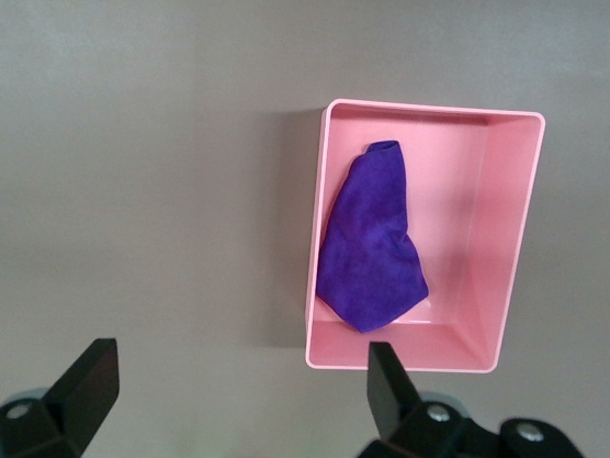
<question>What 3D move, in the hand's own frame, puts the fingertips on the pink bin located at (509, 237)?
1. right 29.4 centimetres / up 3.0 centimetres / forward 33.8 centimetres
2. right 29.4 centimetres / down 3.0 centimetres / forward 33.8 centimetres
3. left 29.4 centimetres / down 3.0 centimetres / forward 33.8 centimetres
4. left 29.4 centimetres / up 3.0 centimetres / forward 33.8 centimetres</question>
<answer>2.</answer>
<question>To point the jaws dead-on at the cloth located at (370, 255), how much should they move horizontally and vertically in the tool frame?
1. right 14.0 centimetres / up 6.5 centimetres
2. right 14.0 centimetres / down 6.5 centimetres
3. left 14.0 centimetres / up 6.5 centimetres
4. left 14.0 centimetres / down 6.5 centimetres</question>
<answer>2.</answer>
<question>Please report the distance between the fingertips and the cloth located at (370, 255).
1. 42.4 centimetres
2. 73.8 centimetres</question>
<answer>1.</answer>
